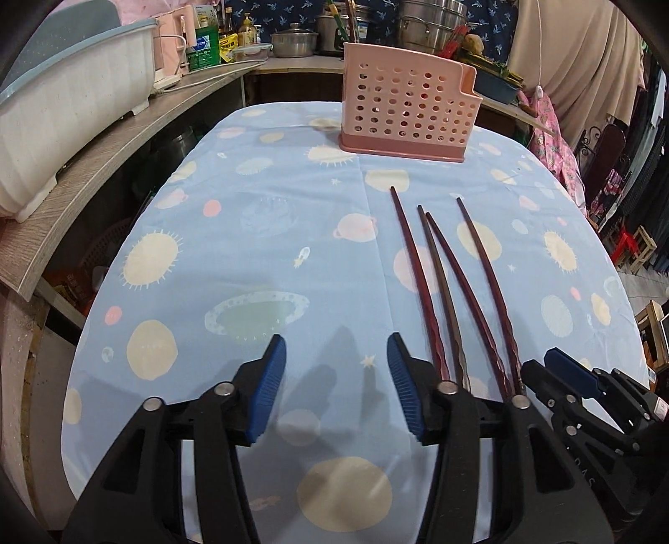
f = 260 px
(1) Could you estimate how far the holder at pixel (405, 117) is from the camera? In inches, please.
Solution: Depth: 10.5 in.
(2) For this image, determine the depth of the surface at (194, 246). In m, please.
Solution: Roughly 0.204 m from the viewpoint.
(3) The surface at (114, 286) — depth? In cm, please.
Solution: 17.3 cm or so.
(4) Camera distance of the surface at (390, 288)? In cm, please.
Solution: It's roughly 18.9 cm from the lens.
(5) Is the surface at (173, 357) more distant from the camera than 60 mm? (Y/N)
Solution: Y
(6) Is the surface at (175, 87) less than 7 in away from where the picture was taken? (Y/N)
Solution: N
